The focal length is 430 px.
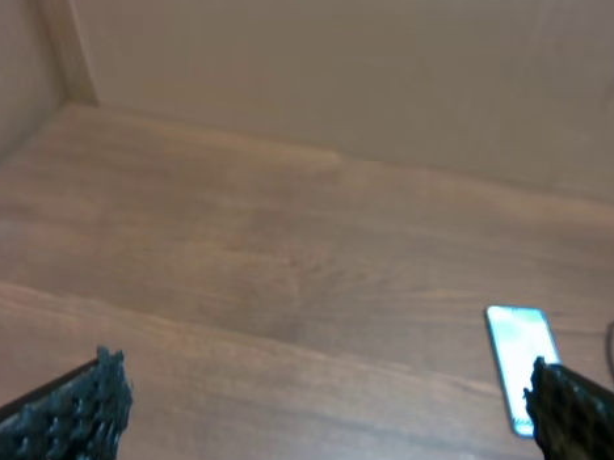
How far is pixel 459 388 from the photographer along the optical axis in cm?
46.6

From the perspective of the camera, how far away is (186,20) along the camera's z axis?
2.135 feet

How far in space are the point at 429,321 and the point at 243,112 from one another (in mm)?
463

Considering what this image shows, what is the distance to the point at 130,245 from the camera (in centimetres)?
57.8

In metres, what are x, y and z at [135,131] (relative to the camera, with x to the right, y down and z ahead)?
(-0.290, -0.168, 0.742)

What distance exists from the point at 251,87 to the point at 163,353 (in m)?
0.436

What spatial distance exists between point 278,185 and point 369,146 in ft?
0.578

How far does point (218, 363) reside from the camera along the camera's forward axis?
1.559 ft

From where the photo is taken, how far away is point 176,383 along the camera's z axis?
0.459m

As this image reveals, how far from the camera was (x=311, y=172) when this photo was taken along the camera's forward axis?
2.292 ft

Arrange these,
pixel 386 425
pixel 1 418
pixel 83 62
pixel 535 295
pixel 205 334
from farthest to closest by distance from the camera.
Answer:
pixel 83 62 → pixel 535 295 → pixel 205 334 → pixel 386 425 → pixel 1 418

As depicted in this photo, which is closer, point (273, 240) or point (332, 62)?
point (273, 240)

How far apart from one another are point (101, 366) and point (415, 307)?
1.597ft

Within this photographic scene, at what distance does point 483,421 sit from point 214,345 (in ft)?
1.004

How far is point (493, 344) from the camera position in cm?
50.2

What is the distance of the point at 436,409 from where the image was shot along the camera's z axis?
0.450 metres

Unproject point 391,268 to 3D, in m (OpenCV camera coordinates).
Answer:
(0.116, 0.052, 0.575)

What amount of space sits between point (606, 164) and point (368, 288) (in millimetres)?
455

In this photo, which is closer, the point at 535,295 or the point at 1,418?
the point at 1,418

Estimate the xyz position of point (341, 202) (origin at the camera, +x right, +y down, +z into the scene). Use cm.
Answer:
(5.5, -4.2, 65.5)

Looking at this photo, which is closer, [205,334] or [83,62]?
[205,334]

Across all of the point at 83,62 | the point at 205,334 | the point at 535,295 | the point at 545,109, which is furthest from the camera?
the point at 83,62

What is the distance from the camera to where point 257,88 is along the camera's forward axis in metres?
0.700
